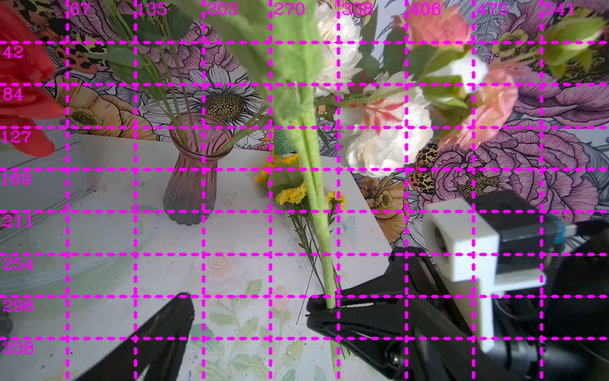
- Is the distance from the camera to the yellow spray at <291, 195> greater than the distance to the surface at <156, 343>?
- Yes.
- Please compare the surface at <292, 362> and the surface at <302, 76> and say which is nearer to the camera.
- The surface at <302, 76> is closer to the camera.
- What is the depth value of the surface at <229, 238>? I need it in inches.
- It's roughly 19.5 inches from the lens.
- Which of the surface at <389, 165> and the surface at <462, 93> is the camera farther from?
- The surface at <389, 165> is the more distant one.
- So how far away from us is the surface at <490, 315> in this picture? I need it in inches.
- Estimated at 4.7 inches.
